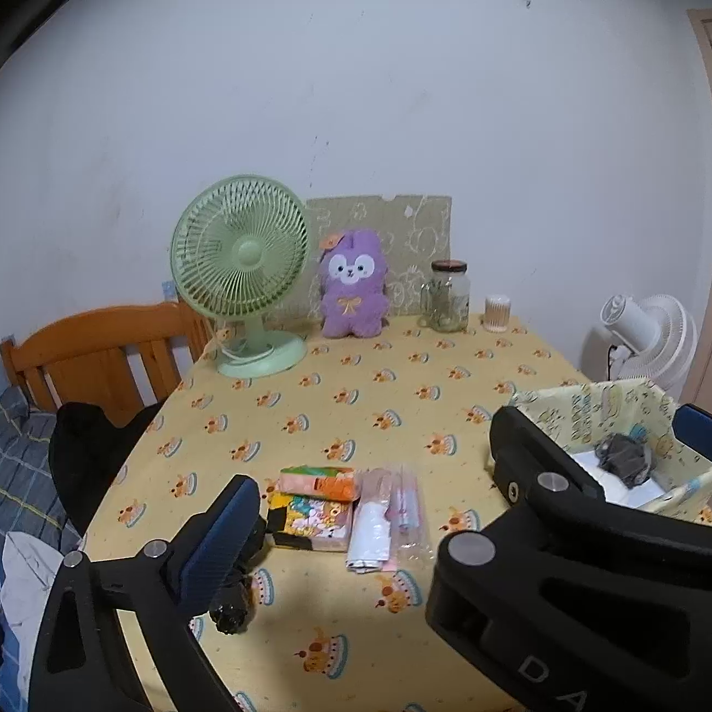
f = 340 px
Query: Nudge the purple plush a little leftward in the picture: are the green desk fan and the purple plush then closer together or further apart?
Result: closer together
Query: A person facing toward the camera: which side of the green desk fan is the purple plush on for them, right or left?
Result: left
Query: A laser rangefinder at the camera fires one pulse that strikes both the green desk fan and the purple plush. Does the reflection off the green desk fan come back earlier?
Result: yes
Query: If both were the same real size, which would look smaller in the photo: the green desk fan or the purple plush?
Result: the purple plush
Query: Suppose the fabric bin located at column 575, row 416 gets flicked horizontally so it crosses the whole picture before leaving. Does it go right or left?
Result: left
